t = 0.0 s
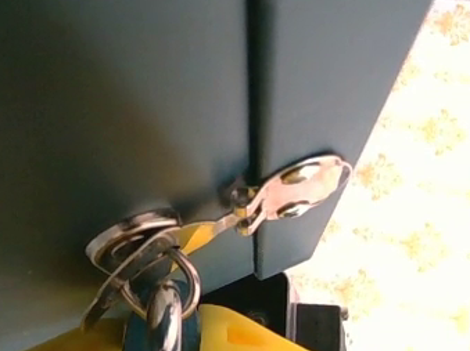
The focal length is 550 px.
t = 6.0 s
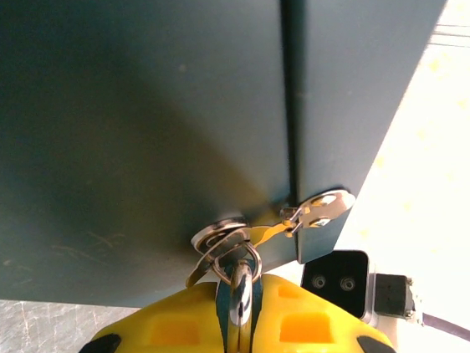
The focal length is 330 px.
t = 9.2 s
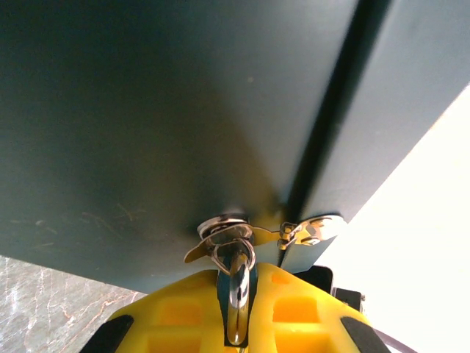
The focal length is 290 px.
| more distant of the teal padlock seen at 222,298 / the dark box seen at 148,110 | The teal padlock |
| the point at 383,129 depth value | 6cm |
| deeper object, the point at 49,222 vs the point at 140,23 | The point at 49,222 |
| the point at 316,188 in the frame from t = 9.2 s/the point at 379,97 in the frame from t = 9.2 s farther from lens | The point at 316,188 in the frame from t = 9.2 s |
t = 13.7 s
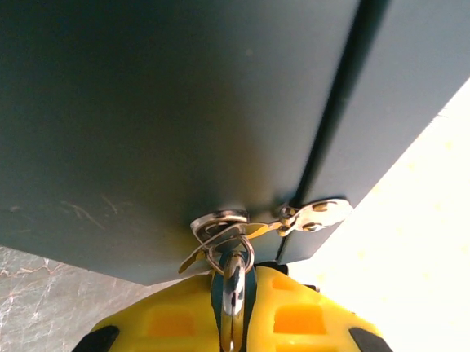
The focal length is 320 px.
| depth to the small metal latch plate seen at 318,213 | 8cm |
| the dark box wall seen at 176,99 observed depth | 4cm |
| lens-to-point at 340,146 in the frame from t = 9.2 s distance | 7cm |
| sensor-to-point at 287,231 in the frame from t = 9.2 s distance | 10cm |
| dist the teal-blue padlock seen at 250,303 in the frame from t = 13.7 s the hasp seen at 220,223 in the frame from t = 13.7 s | 2cm |
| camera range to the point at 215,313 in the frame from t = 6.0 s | 7cm |
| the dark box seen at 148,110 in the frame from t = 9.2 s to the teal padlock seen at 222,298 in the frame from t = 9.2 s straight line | 5cm |
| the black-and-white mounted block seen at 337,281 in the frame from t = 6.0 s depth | 20cm |
